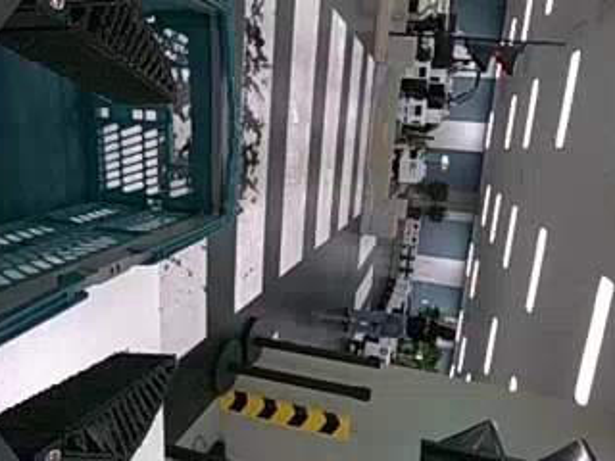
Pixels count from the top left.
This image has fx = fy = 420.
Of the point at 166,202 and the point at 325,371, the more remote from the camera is the point at 325,371.
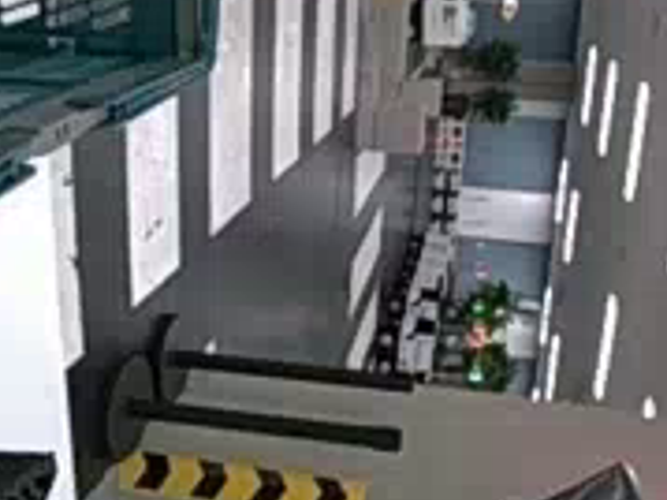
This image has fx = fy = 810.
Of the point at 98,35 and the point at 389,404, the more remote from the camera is the point at 389,404.
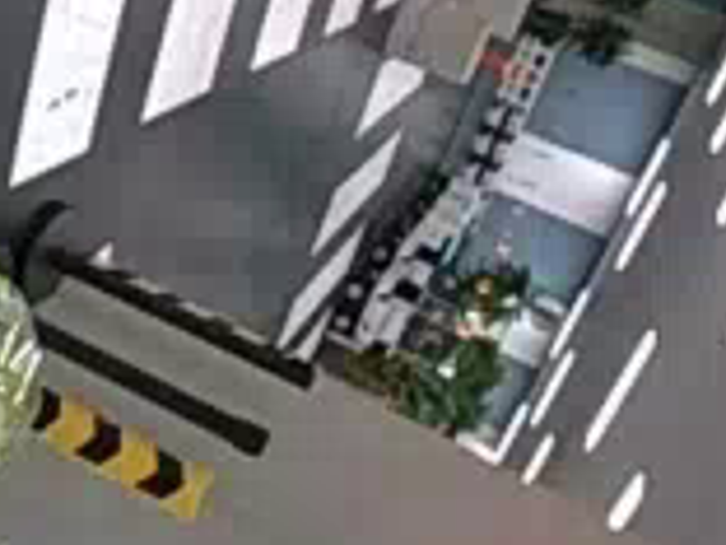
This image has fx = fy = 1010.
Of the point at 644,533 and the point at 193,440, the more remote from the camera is the point at 644,533.
